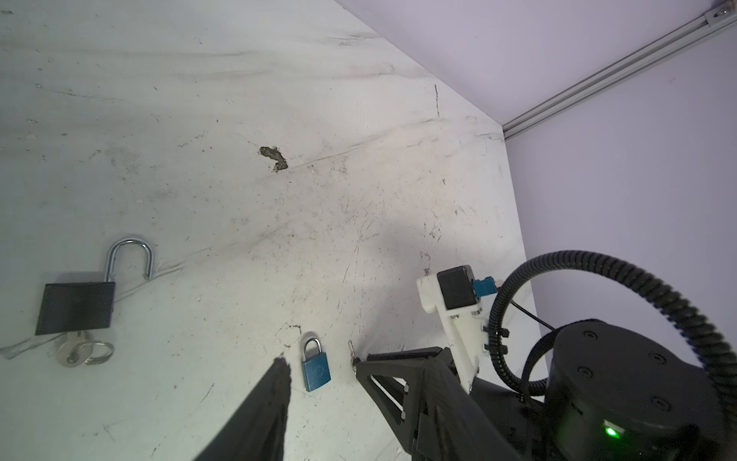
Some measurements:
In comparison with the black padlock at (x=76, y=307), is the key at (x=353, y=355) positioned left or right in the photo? right
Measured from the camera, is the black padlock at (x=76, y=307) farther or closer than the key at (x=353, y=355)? closer
